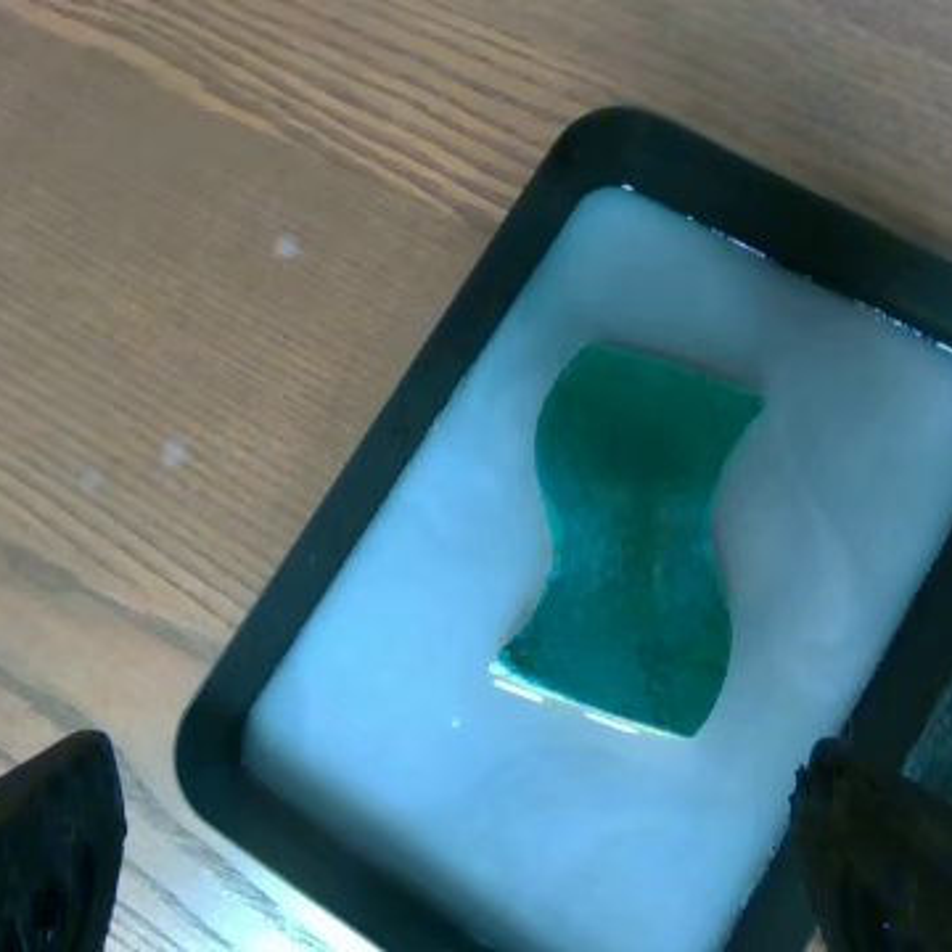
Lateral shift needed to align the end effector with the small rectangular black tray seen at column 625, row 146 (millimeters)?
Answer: It's 57 mm right.
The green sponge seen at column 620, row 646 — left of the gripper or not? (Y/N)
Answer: N
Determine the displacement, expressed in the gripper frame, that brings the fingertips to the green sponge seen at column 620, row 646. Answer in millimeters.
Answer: Move 49 mm right, 90 mm down and 142 mm forward.
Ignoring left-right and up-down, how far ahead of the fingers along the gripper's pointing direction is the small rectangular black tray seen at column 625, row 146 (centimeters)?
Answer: 24.6 cm or so.
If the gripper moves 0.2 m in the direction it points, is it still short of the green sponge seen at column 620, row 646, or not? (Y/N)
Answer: N
